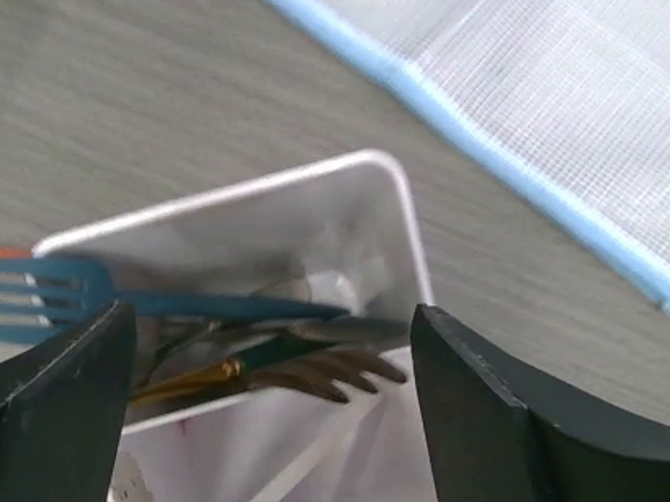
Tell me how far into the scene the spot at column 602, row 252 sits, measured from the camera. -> Its depth is about 293 millimeters.
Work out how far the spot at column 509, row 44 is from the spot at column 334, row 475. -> ~215 millimeters
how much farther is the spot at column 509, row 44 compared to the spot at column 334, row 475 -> Roughly 44 millimeters farther from the camera.
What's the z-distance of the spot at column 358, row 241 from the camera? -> Somewhere near 227 millimeters.
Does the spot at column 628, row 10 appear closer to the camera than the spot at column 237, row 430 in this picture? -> No
